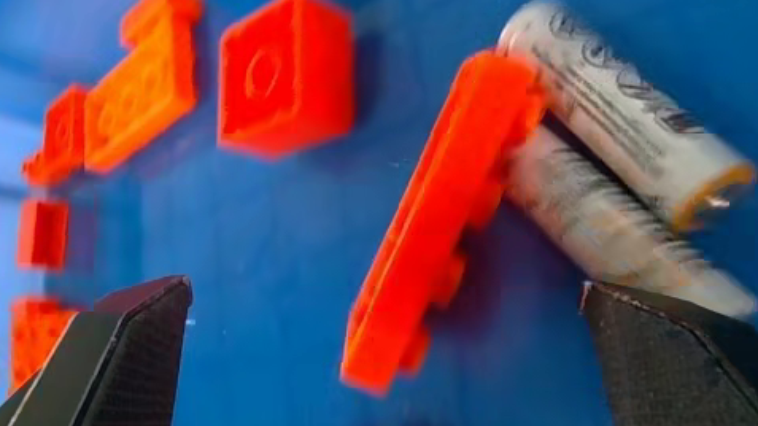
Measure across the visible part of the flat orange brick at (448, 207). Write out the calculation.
Physical size ≈ 7.2 cm
Edge pixels: (367, 388), (517, 57)
Size in the image = √((517 - 367)² + (388 - 57)²) = 363 px
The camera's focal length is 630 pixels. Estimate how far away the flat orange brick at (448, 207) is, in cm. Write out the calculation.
Distance from the camera = focal length · physical size / size in the image = 630 · 7.2 / 363 = 12.5 cm
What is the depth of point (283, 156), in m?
0.18
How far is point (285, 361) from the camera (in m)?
0.17
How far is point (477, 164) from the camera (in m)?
0.12
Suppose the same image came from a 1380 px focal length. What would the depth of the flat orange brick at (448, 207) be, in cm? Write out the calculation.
Distance from the camera = focal length · physical size / size in the image = 1380 · 7.2 / 363 = 27.4 cm
